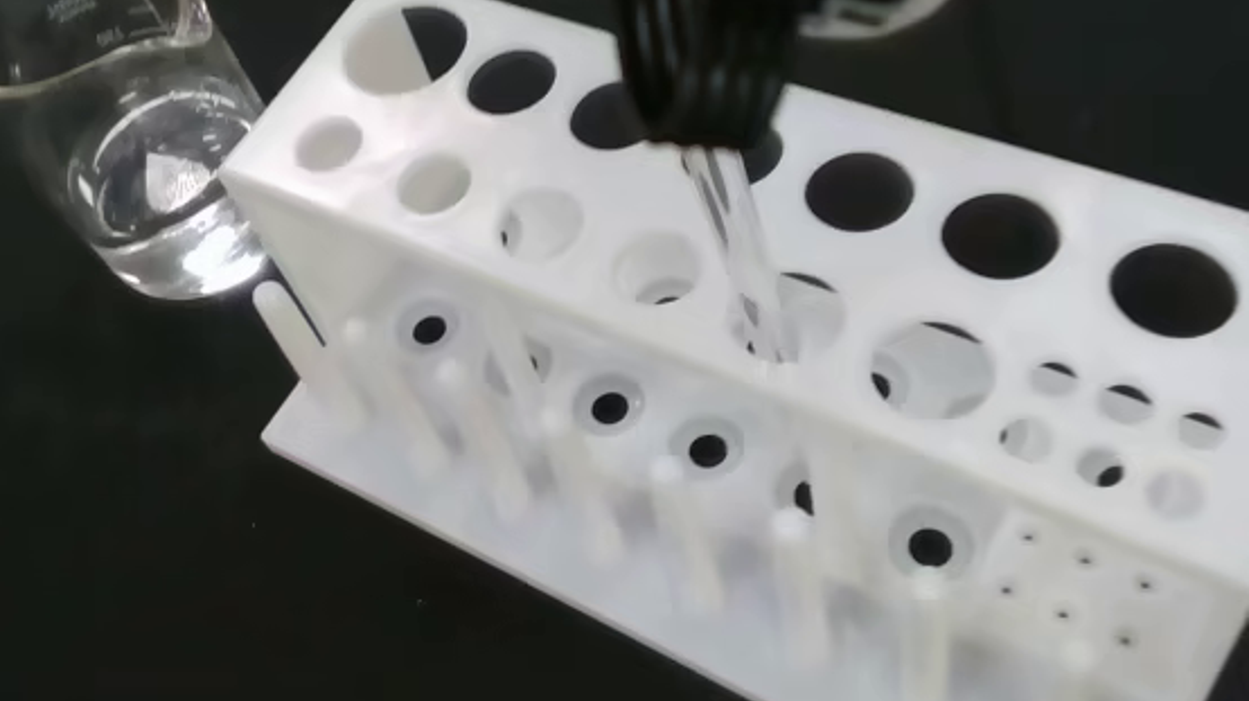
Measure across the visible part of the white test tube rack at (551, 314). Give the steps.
Actual size ≈ 13.6 cm
Edge pixels: (662, 650), (819, 92)
Size in the image = √((819 - 662)² + (650 - 92)²) = 580 px
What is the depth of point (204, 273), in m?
0.411
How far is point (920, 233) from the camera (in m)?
0.271
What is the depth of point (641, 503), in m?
0.345
